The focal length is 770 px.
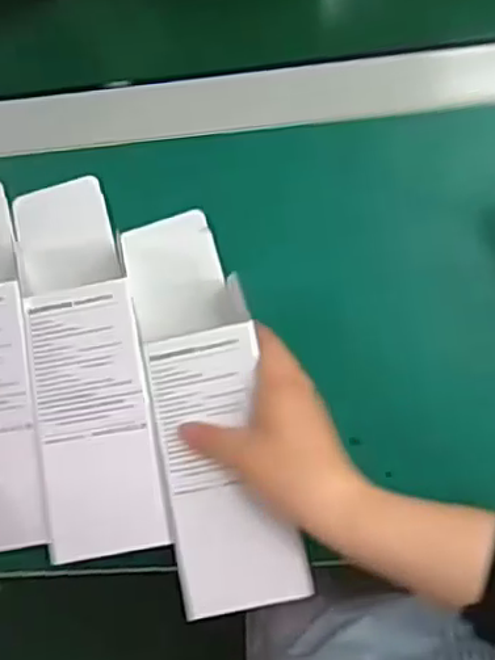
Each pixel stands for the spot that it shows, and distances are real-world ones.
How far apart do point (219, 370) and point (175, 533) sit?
99 mm

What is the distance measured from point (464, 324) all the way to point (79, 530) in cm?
31.3

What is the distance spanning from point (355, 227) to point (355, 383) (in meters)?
0.122

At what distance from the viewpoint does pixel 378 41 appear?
798 millimetres

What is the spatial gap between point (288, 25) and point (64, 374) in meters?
0.518

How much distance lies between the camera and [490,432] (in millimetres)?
580

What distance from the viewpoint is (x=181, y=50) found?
2.702 ft

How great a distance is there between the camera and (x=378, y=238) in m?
0.597

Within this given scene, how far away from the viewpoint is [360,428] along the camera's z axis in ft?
1.985

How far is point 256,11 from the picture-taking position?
0.809 metres

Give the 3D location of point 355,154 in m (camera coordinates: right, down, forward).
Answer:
(0.084, -0.137, 0.589)

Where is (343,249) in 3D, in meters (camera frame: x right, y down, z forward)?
(0.075, -0.064, 0.602)

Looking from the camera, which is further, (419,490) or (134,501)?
(419,490)

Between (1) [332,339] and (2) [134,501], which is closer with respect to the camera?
(2) [134,501]

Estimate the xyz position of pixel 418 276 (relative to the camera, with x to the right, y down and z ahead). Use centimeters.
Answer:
(13.2, -4.3, 59.4)

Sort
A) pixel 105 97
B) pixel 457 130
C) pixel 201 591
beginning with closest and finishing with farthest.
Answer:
pixel 201 591 → pixel 457 130 → pixel 105 97

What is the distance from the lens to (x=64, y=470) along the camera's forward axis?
0.472 m

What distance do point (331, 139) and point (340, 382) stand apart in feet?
0.622

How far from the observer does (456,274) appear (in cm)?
58.5

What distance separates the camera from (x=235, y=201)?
0.592 meters

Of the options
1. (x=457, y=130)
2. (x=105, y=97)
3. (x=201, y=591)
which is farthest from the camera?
(x=105, y=97)

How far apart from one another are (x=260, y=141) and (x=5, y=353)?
0.820ft

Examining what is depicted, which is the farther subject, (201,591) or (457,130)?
(457,130)
